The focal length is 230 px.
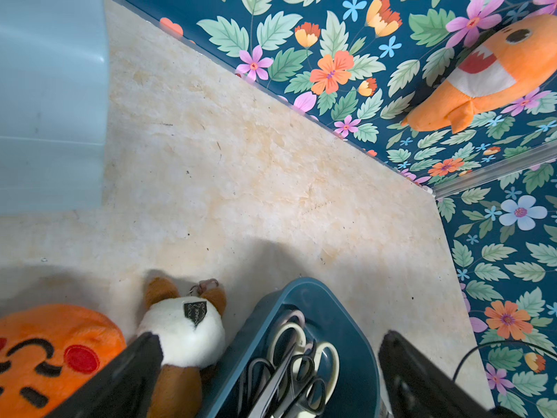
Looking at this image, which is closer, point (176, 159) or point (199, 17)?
point (176, 159)

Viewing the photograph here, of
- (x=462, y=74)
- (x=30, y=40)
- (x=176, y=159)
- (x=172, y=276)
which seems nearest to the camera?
(x=30, y=40)

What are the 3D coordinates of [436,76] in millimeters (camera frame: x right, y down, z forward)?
(301, -235, 449)

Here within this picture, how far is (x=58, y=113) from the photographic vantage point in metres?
0.101

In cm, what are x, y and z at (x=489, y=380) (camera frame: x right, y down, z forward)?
(56.0, 42.5, 62.1)

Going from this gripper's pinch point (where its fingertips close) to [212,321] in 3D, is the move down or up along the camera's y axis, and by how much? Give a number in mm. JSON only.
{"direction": "down", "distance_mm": 41}

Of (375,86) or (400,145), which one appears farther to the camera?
(400,145)

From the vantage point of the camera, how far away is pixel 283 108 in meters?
0.429

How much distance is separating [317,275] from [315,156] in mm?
209

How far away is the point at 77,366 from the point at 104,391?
4.20 inches

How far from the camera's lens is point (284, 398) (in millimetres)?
212

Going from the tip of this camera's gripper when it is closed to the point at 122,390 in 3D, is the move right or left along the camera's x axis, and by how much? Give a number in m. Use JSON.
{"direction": "left", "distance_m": 0.045}

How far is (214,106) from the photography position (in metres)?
0.333

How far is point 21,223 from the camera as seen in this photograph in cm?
17.6

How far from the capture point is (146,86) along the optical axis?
28.0cm

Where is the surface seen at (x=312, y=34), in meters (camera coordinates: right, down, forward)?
(0.053, -0.258, 0.370)

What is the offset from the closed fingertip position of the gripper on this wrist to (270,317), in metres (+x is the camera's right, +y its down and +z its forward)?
(-0.006, 0.038, 0.108)

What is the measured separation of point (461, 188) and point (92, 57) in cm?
93.5

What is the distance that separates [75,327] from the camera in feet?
0.461

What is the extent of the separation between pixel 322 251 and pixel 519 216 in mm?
660

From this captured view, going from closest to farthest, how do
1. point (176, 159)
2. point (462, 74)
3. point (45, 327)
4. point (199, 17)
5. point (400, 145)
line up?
1. point (45, 327)
2. point (176, 159)
3. point (199, 17)
4. point (462, 74)
5. point (400, 145)

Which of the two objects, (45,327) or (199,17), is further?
(199,17)

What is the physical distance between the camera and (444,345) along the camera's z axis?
0.505 meters

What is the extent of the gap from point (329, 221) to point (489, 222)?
1.986 ft

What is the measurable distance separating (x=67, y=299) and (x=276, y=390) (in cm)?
18.9

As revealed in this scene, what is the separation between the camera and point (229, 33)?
0.361 m

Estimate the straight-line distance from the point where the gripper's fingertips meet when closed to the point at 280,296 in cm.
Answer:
12.5
